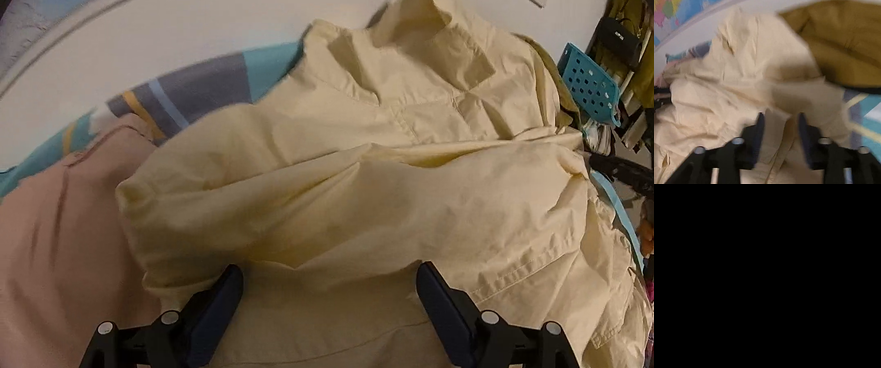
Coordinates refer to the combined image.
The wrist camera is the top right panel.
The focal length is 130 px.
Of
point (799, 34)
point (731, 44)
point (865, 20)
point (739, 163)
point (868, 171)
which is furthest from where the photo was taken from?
point (731, 44)

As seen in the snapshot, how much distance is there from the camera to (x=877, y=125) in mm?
117

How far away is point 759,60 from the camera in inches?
7.02

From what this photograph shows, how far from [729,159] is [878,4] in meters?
0.28

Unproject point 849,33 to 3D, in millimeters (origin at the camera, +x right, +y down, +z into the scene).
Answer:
(104, -75, 132)

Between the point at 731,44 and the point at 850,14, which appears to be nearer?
the point at 850,14

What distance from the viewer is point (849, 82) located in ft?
0.47

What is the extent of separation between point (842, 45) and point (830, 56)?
24mm

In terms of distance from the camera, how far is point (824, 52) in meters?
0.16

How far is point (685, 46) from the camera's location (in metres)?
0.48

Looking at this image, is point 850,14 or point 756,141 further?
point 850,14

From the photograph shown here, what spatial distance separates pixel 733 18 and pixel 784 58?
0.537 feet

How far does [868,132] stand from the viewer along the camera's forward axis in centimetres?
11.8

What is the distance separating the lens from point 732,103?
163 mm

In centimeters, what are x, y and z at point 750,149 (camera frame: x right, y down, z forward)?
(-1.2, 3.6, 7.6)

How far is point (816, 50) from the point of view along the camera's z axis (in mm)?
163

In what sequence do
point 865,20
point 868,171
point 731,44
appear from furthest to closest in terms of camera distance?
point 731,44
point 865,20
point 868,171

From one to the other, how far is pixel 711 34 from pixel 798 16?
0.34 metres

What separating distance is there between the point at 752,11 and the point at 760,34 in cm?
17.7

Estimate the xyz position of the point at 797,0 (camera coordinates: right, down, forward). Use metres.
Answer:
(0.065, -0.208, 0.239)

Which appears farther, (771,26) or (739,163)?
(771,26)

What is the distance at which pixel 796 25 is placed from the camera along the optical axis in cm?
17.2
